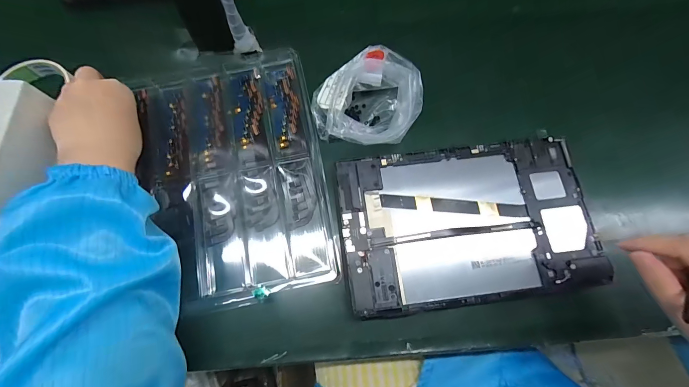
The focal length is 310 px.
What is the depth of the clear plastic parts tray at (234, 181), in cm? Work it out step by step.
Endpoints: (202, 55), (257, 302)
Physical size ~ 27.2 cm
Size in the image = sqrt((257 - 202)**2 + (302 - 55)**2) = 253 px
Depth = focal length * physical size / size in the image = 310 * 27.2 / 253 = 33.3 cm
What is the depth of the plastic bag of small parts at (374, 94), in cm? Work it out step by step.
Endpoints: (313, 94), (423, 94)
Physical size ~ 12.0 cm
Size in the image = 423 - 313 = 110 px
Depth = focal length * physical size / size in the image = 310 * 12.0 / 110 = 33.8 cm
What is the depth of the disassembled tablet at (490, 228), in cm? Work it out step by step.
Endpoints: (343, 242), (586, 206)
Physical size ~ 24.0 cm
Size in the image = sqrt((586 - 343)**2 + (242 - 206)**2) = 246 px
Depth = focal length * physical size / size in the image = 310 * 24.0 / 246 = 30.2 cm
